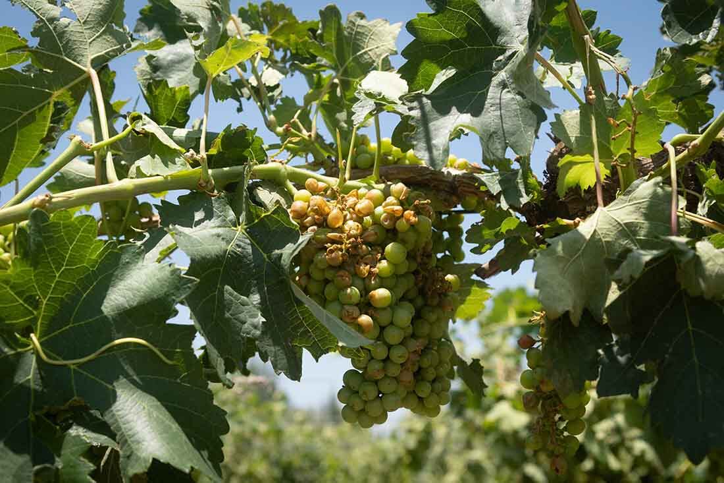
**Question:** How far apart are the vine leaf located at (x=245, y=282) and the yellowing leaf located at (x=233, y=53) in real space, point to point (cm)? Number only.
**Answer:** 21.4

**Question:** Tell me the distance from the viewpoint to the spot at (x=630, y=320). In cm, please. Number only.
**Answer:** 79.9

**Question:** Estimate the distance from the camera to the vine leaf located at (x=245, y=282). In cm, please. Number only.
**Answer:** 85.9

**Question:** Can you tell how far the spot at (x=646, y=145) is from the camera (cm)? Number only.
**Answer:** 88.1

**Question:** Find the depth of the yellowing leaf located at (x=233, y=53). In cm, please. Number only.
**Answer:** 94.1

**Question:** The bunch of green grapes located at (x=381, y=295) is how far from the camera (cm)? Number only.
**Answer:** 86.4

